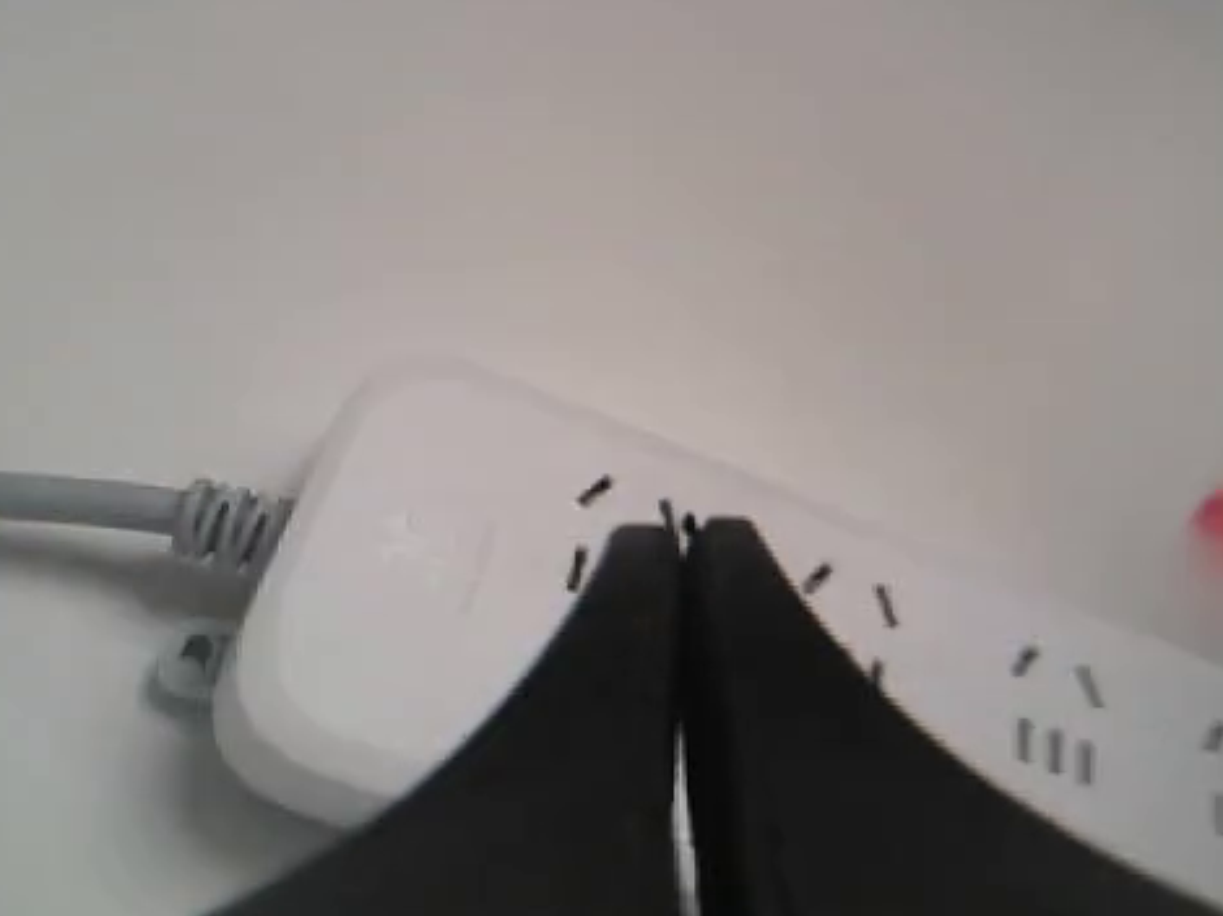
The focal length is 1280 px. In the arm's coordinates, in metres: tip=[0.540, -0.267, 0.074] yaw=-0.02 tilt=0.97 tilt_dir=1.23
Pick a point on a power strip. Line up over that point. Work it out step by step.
Power strip: pixel (417, 571)
Going straight down, the gripper lands at: (369, 856)
Error right in the picture ≈ -0.004 m
Error up in the picture ≈ 0.040 m
Picture right, in the arm's axes = (cos(yaw), sin(yaw)) = (cos(-0.02), sin(-0.02)) = (1.000, -0.020)
Picture up, in the arm's axes = (-sin(yaw), cos(yaw)) = (0.020, 1.000)
Move = error right × picture right + error up × picture up = -0.004 × (1.000, -0.020) + 0.040 × (0.020, 1.000) = (-0.003, 0.040) m
Goal = tip + move = (0.540, -0.267) + (-0.003, 0.040) = (0.537, -0.227) m
Length of the move = √((-0.003)² + 0.040²) = 0.040 m
Lined up before the move (within 0.02 m)? 0.040 ≥ 0.02, so no
